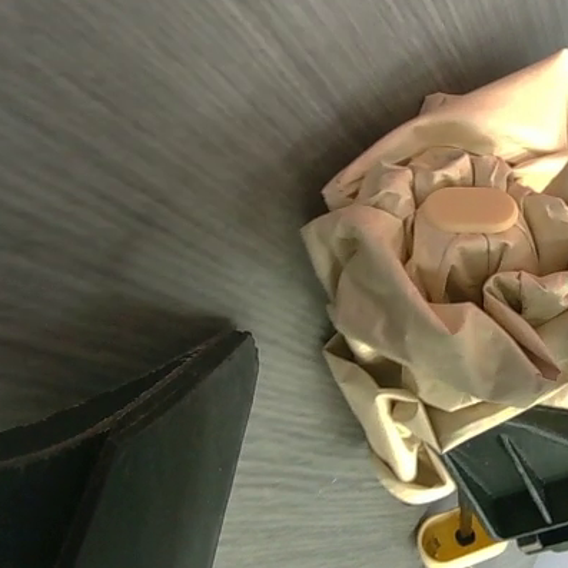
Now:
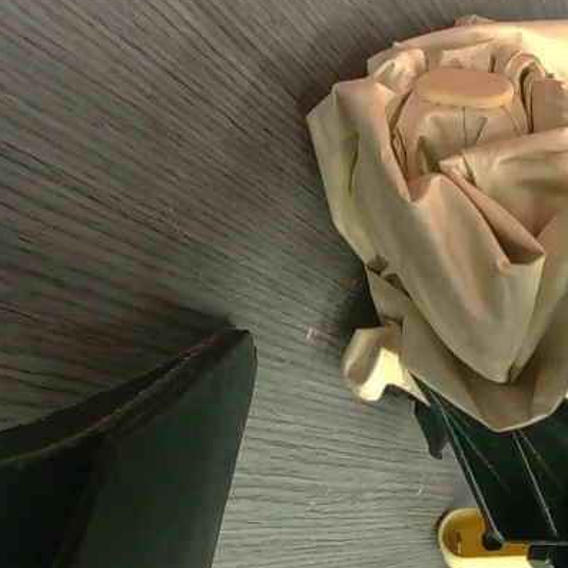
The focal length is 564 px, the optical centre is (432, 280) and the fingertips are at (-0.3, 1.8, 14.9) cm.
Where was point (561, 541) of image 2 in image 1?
[551, 526]
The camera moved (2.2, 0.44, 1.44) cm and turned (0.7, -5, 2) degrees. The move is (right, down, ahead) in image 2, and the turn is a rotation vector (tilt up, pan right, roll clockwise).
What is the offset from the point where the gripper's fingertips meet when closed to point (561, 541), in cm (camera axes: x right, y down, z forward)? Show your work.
Match in image 1: (551, 526)
Lens distortion: small
Without the rotation = (551, 526) rotated by (-0.7, 5, -2) degrees = (613, 535)
Disparity in x = 613 - 561 = 52 px
Pixels from centre = 613 - 432 = 181 px
Depth = (focal length * move right - pixels from centre * move ahead) / disparity = (564 * 2.2 - 181 * 1.44) / 52 = (1240.8 - 260.64) / 52 = 980.16 / 52 = 18.8 cm
Right of the camera = (x - centre x) * depth / focal length = (561 - 432) * 18.8 / 564 = 4.3 cm
Down from the camera = (y - centre y) * depth / focal length = (541 - 280) * 18.8 / 564 = 8.7 cm
From the fingertips = (right, down, depth) - fingertips = (4.3, 8.7, 18.8) - (-0.3, 1.8, 14.9) = (4.6, 6.9, 3.9) cm
Between the fingers? no
